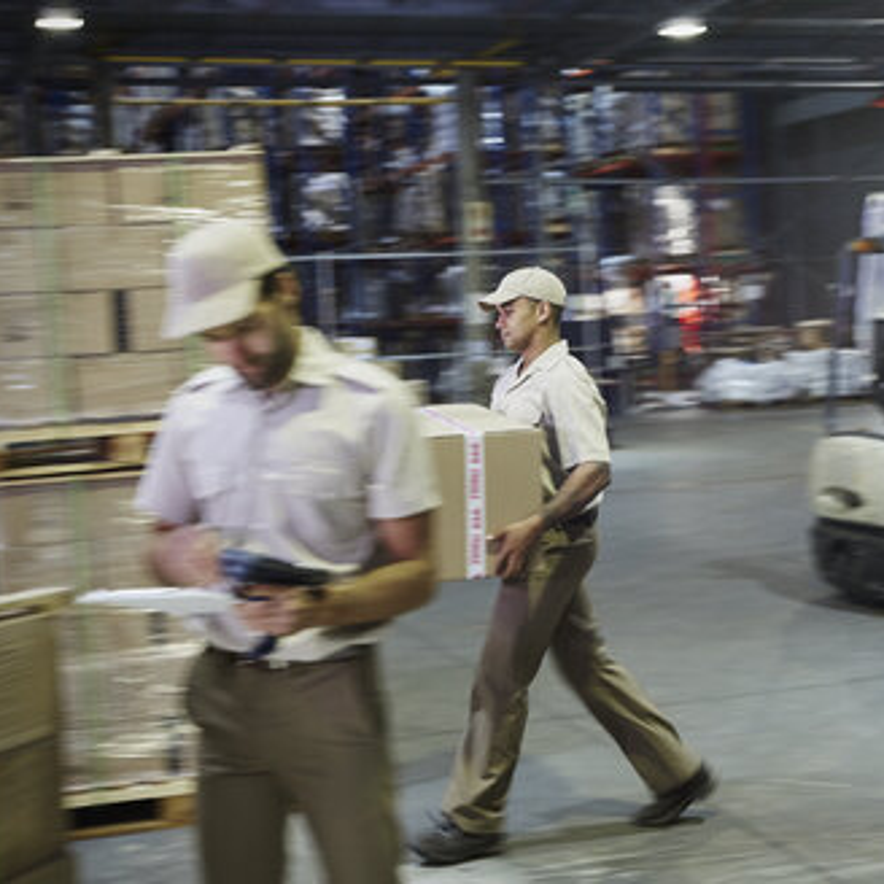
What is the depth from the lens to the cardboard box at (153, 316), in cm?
511.3
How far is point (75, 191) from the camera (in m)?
5.06
